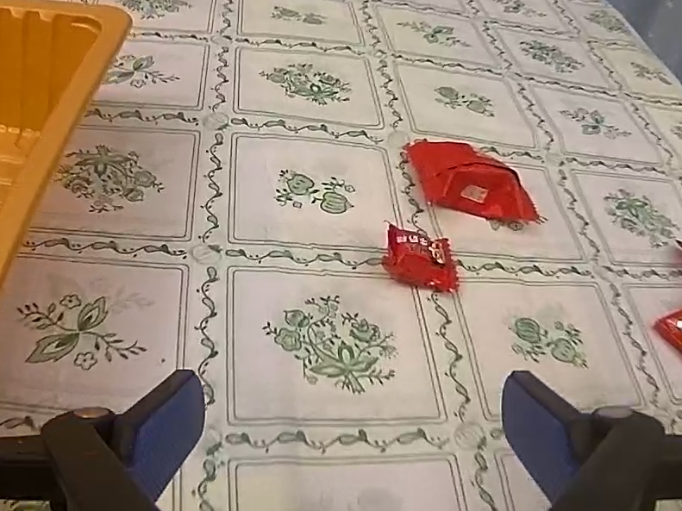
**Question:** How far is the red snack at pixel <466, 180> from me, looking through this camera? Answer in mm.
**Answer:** It's roughly 318 millimeters from the lens.

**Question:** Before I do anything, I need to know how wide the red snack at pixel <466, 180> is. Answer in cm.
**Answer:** Around 3 centimeters across.

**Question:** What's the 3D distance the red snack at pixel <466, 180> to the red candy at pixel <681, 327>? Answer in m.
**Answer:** Approximately 0.13 meters.

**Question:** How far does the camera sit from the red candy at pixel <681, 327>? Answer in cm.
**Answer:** Around 29 centimeters.

